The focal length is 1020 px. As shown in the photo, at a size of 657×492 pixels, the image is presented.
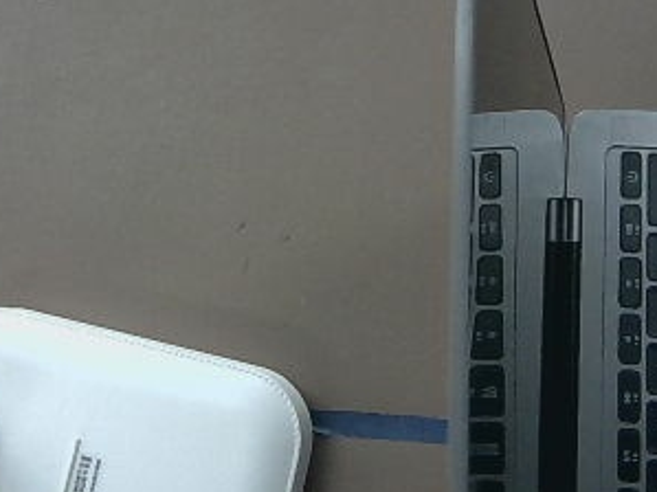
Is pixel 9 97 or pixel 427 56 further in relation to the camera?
pixel 9 97

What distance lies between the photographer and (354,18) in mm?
444

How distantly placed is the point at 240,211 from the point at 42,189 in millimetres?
100

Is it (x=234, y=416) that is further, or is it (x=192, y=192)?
(x=192, y=192)

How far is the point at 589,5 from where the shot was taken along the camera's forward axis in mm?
410

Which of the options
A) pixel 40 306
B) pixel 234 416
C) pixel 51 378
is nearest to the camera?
pixel 234 416

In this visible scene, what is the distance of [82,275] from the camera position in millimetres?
470

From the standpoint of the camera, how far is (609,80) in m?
0.40

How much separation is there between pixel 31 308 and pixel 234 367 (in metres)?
0.11

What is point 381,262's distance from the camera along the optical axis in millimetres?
425

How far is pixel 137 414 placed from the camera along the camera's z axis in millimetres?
429

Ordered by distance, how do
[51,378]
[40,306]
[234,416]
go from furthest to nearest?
[40,306] → [51,378] → [234,416]

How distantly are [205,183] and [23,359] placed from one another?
10.6cm

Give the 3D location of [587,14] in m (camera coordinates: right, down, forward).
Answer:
(0.107, -0.095, 0.410)

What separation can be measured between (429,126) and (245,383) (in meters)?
0.13

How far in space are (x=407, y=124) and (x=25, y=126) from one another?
0.19 meters

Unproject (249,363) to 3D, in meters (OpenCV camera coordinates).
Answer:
(-0.033, 0.049, 0.438)

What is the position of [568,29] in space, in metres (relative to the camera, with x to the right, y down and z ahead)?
(0.099, -0.089, 0.412)

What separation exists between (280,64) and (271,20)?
2.2 cm

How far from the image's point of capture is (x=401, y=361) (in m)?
0.42

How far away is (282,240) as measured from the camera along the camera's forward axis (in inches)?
17.38

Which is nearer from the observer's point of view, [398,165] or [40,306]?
[398,165]

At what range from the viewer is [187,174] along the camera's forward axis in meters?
0.46
